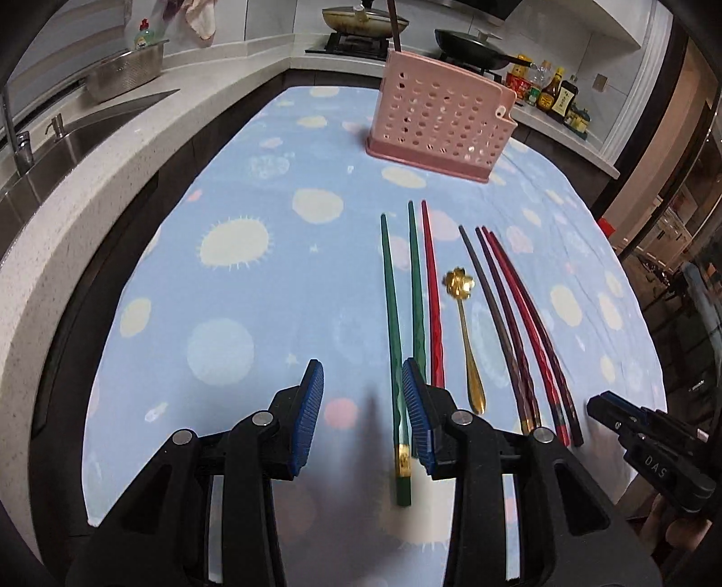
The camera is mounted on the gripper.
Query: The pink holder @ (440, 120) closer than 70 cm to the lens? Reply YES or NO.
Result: YES
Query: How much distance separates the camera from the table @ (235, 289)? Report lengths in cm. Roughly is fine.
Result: 19
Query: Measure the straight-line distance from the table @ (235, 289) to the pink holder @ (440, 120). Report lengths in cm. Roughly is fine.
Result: 29
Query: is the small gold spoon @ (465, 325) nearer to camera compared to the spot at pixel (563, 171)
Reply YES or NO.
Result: YES
